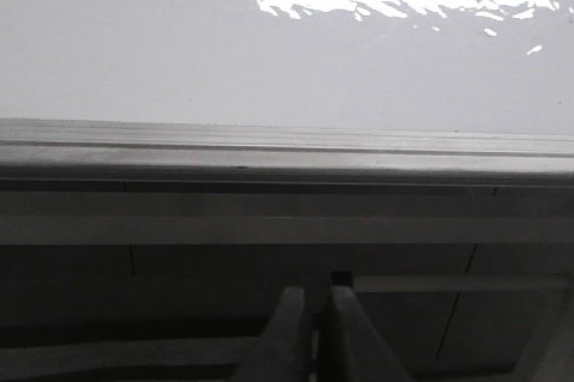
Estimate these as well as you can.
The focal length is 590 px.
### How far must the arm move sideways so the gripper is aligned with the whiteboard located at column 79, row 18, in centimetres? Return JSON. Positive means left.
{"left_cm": 9.3}

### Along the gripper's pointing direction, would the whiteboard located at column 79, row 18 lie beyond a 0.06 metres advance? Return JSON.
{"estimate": true}

